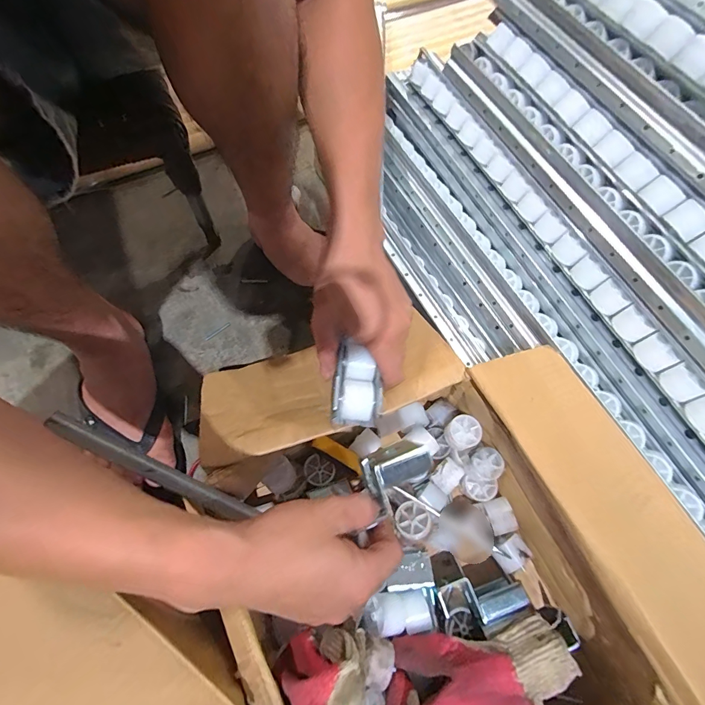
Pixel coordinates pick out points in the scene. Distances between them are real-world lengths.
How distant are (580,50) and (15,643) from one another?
2.395ft

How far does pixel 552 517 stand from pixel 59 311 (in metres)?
0.474

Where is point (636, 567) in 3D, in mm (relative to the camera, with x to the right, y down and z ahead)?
(222, 169, 297)

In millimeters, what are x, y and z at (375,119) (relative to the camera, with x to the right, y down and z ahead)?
(20, -196, 318)

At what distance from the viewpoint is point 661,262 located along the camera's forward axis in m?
0.372

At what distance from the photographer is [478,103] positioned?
504 mm

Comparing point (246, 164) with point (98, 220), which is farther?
point (98, 220)

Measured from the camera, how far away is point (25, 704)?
0.244 meters

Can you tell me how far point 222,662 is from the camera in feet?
0.927

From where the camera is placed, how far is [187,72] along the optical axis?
269 millimetres

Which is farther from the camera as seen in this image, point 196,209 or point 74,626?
point 196,209

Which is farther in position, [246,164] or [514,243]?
[514,243]

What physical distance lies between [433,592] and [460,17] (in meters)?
1.050

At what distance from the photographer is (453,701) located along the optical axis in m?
0.303

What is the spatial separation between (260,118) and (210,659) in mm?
415

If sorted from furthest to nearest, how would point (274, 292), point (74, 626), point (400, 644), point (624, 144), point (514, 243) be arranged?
1. point (274, 292)
2. point (514, 243)
3. point (624, 144)
4. point (400, 644)
5. point (74, 626)

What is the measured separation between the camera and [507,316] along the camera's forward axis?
1.524 ft

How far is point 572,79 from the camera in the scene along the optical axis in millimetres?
422

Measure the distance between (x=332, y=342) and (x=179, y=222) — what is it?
0.422 meters

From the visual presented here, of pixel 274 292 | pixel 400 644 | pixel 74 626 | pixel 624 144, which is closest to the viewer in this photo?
pixel 74 626

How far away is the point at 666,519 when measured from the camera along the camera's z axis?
0.338 m

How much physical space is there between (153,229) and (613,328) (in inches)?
25.36

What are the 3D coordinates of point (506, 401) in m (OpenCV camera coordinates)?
(0.141, 0.045, 0.346)
